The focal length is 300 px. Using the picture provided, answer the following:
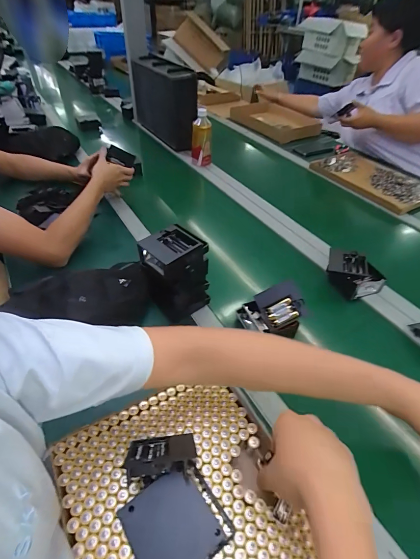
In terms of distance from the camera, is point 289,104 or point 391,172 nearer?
point 391,172

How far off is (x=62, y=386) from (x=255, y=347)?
210 millimetres

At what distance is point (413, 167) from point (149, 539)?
1422 mm

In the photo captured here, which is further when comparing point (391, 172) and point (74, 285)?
point (391, 172)

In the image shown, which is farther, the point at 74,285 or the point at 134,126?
the point at 134,126

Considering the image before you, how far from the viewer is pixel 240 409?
0.43 meters

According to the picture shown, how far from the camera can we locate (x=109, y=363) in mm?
305

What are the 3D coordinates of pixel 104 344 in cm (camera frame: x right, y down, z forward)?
(-11.1, 6.8, 31.7)

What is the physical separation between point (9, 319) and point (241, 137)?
1502 millimetres

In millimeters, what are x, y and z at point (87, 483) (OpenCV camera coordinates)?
(-148, 248, 367)

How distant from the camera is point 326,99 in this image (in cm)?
154.7

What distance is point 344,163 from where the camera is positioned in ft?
3.84

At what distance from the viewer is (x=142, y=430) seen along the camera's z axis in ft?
1.34

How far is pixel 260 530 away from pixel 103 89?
2531 mm

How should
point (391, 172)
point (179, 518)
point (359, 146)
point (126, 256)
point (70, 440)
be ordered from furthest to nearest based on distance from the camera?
1. point (359, 146)
2. point (391, 172)
3. point (126, 256)
4. point (70, 440)
5. point (179, 518)

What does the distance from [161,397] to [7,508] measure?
0.23 metres

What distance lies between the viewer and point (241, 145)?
1.65 metres

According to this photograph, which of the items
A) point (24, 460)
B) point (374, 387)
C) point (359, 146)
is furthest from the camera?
point (359, 146)

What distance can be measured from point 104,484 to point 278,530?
0.21m

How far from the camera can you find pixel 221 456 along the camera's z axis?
1.264ft

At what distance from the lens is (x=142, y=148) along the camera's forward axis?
5.262 ft

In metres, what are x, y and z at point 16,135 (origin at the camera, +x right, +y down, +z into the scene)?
(-0.780, -0.583, 1.217)

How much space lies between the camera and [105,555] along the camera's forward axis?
0.32 metres
